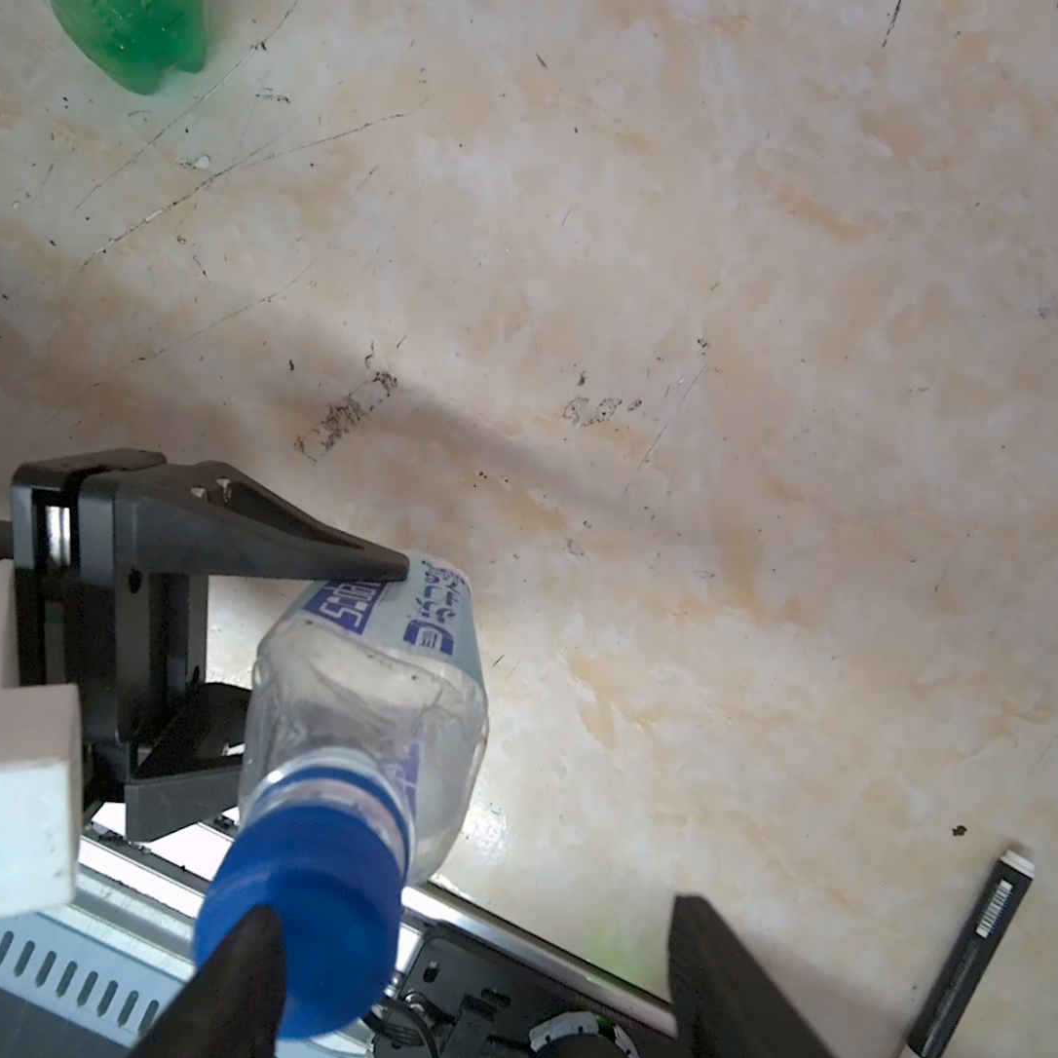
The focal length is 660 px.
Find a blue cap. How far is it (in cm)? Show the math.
Location: (308, 862)
Edge pixels: (229, 849), (387, 984)
Apparent size = √((387 − 229)² + (984 − 849)²) = 208 px
True size ≈ 3.1 cm
Depth = focal length × true size / apparent size = 660 × 3.1 / 208 = 9.8 cm
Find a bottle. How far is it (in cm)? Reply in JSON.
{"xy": [366, 716], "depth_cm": 15.0}
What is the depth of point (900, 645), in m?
0.349
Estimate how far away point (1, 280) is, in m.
0.309
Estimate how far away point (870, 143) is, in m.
0.337
